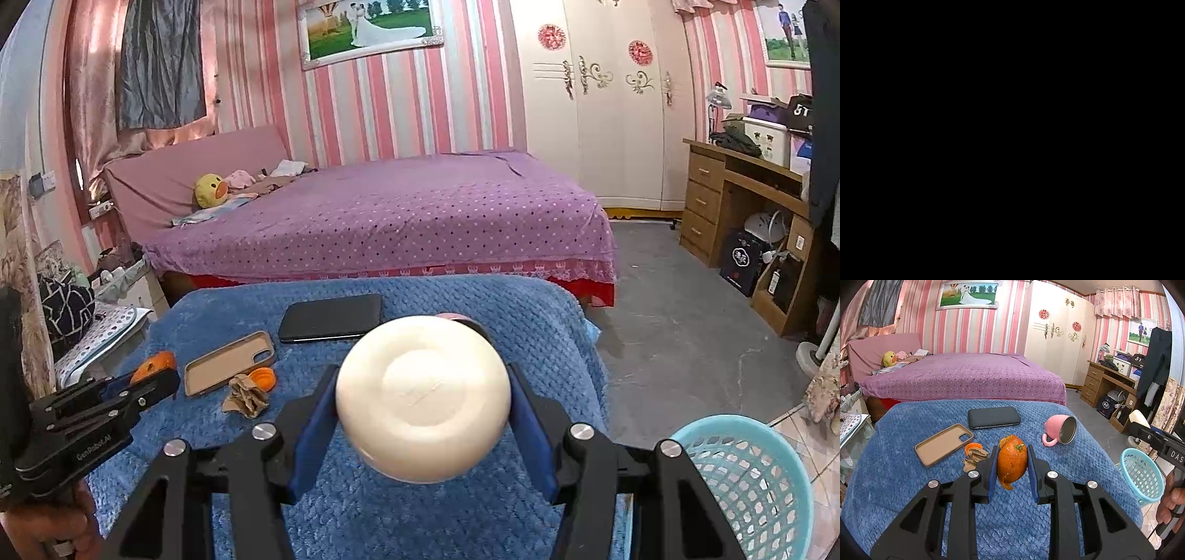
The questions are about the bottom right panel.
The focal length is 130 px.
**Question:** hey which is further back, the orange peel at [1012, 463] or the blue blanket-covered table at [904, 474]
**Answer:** The blue blanket-covered table.

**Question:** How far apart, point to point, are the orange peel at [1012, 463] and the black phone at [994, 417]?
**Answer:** 0.302 m.

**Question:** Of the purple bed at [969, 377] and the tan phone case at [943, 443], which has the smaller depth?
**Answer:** The tan phone case.

